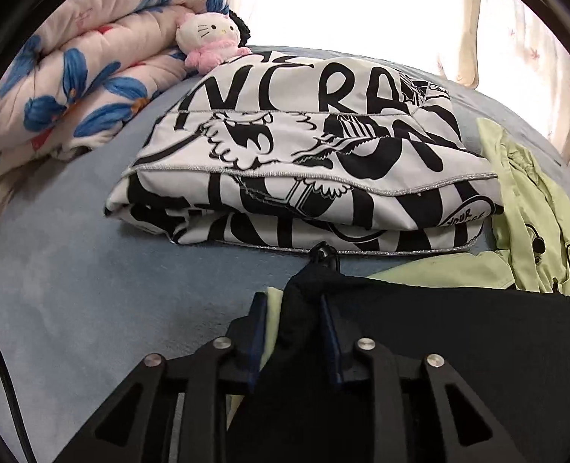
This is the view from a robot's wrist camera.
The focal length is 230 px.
Query: depth from camera for the spot at pixel (228,172)
Roughly is fine.
Result: Roughly 12 cm.
Query: How far does the spot at pixel (465,153) lie from the point of view of this shot? Roughly is fine.
Result: Roughly 12 cm.
Query: What's the range from the camera to the spot at pixel (456,92)? Roughly is fine.
Result: Roughly 45 cm.
Query: Between the spot at pixel (214,190) and the spot at pixel (202,86), which is at greater depth?
Result: The spot at pixel (202,86).
